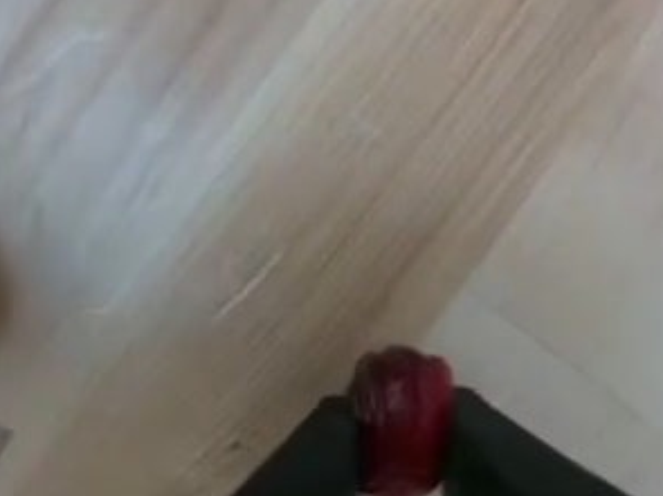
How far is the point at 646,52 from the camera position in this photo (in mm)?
119

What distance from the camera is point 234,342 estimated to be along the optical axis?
0.372 ft

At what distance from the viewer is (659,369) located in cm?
11.9

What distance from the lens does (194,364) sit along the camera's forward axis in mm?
113

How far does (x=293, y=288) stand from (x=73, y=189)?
1.45 inches

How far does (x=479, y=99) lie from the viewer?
0.382ft

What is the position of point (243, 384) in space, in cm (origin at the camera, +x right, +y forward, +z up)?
(-1.4, 11.4, -2.2)

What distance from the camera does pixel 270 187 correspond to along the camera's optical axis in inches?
4.48

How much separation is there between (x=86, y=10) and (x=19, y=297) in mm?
45

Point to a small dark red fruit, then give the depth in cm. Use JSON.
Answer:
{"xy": [398, 423], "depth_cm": 10.0}

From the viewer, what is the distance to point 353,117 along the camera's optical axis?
0.115 m

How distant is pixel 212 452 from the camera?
0.113 m

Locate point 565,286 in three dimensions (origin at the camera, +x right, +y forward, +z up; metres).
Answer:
(0.038, 0.118, -0.006)

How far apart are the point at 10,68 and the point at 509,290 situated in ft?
0.276

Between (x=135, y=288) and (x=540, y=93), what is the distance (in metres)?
0.071
